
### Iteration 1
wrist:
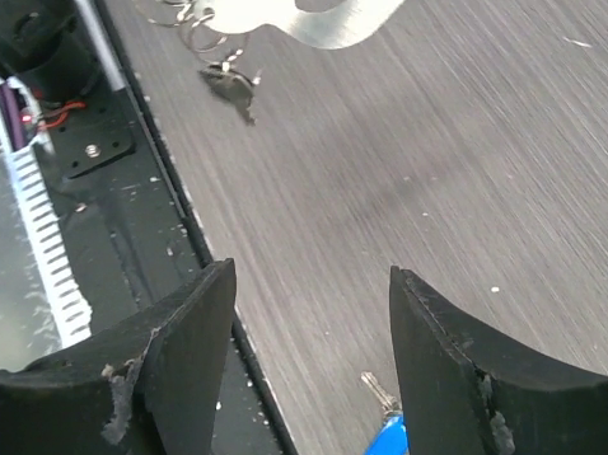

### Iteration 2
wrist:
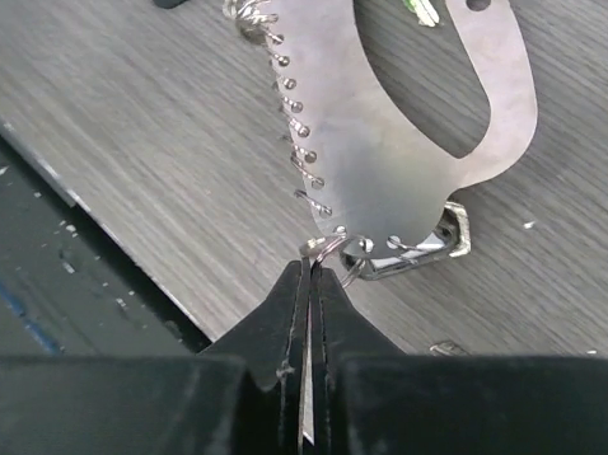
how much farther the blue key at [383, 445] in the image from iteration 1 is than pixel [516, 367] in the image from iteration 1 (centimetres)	28.3
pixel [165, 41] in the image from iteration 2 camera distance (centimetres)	22.9

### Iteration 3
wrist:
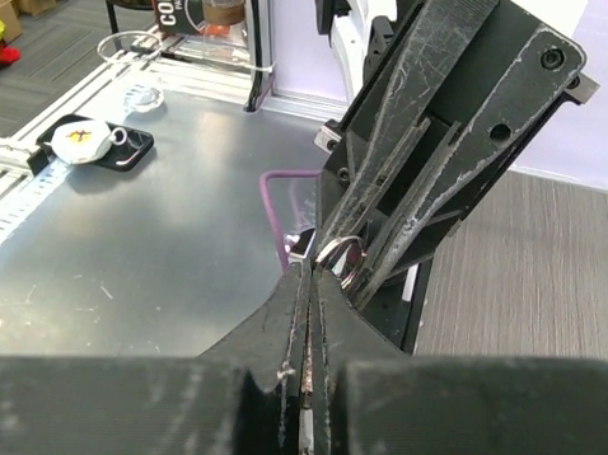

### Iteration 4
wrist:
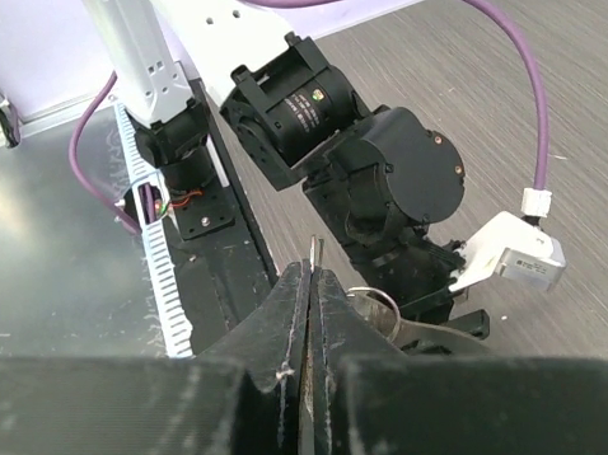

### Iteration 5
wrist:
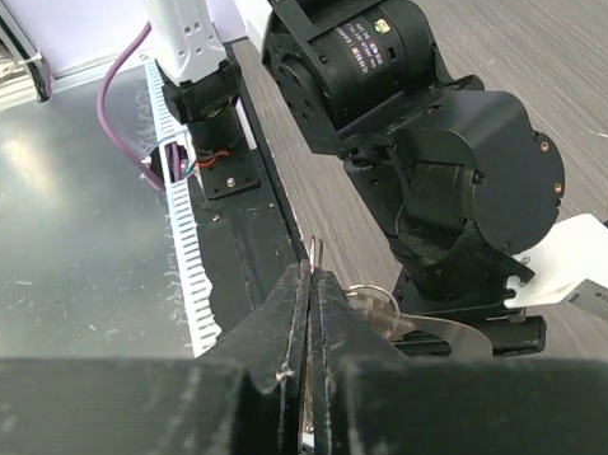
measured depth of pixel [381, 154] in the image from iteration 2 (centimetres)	16.8
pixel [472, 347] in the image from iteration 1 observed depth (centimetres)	8.4
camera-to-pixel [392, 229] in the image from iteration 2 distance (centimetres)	16.4
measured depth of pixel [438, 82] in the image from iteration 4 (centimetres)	72.8
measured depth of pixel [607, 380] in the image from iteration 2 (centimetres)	3.3
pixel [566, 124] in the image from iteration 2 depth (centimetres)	16.9
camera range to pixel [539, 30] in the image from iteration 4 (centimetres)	76.5
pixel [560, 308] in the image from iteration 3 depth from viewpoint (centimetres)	52.6
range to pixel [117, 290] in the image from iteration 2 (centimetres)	24.8
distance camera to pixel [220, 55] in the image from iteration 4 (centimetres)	31.5
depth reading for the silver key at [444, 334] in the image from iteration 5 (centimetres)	31.2
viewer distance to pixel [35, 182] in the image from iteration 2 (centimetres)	26.5
